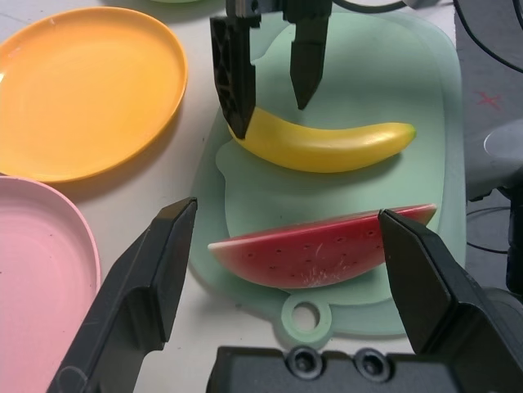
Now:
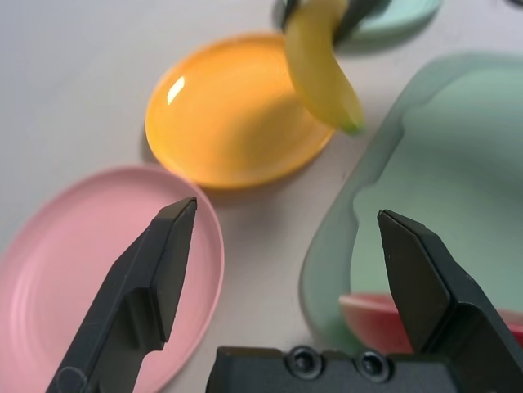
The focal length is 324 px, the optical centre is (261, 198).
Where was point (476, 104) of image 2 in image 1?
hidden
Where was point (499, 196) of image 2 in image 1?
[334, 124]
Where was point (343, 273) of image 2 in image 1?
[221, 227]
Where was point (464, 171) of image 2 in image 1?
[304, 110]
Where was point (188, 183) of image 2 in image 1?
[35, 183]
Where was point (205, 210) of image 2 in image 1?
[63, 206]
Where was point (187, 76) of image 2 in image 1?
[5, 68]
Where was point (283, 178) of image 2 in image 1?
[144, 155]
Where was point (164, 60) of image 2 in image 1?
out of view
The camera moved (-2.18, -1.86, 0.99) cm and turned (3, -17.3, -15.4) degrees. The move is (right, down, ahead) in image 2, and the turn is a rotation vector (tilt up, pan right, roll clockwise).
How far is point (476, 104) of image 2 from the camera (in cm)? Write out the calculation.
In image 1: hidden, so can't triangulate
Depth by eye ≈ 28.2 cm
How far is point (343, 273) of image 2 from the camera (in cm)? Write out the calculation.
In image 1: (221, 227)
Lens distortion: small
With the camera's turn undone = (221, 227) rotated by (-3, 17.3, 15.4) degrees = (310, 246)
Disparity in x = 310 − 343 = -33 px
Pixels from centre = 310 − 261 = 49 px
Depth = (focal length × move right − pixels from centre × move ahead) / disparity = (324 × (-2.18) − 49 × 0.99) / (-33) = (-706.32 − 48.51) / (-33) = -754.83 / (-33) = 22.9 cm
